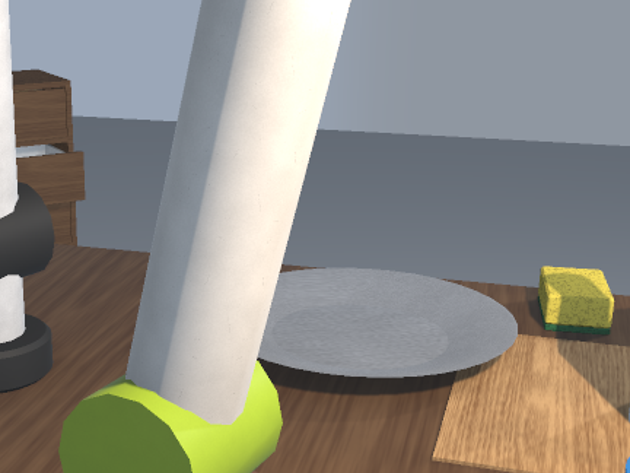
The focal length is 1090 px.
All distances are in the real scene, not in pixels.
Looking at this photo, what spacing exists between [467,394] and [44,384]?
1.098 ft

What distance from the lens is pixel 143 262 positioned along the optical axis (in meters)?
1.17

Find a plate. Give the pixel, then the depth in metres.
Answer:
(381, 324), 0.990 metres

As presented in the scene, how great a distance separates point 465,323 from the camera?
98.5 centimetres

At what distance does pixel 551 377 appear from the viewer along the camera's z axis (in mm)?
902

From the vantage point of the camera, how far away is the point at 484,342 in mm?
932

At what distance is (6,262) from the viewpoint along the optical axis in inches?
32.28

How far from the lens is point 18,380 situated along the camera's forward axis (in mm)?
835

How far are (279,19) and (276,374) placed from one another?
1.677 ft

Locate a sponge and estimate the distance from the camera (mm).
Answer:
[575, 301], 999 mm

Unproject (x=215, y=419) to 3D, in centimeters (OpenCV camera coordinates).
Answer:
(-4.6, 8.4, 49.4)

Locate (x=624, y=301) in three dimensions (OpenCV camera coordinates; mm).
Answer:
(299, 64, 1094)

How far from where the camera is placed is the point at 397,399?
0.86m

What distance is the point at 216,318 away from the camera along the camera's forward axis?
470 mm
